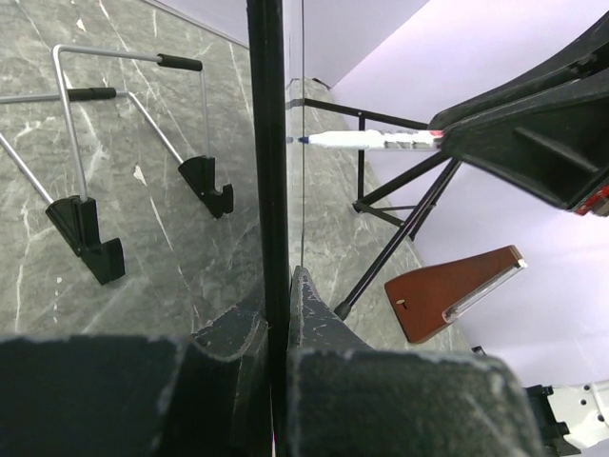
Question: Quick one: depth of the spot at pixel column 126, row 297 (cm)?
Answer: 29.7 centimetres

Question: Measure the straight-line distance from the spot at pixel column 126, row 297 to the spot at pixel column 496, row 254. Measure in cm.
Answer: 48.6 centimetres

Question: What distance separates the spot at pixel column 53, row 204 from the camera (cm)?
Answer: 28.0 centimetres

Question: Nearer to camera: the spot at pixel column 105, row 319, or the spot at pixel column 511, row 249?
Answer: the spot at pixel column 105, row 319

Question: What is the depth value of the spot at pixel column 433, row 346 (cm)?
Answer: 65.4 centimetres

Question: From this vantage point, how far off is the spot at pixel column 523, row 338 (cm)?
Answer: 76.2 centimetres

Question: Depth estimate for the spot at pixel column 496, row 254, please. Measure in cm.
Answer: 53.7 centimetres

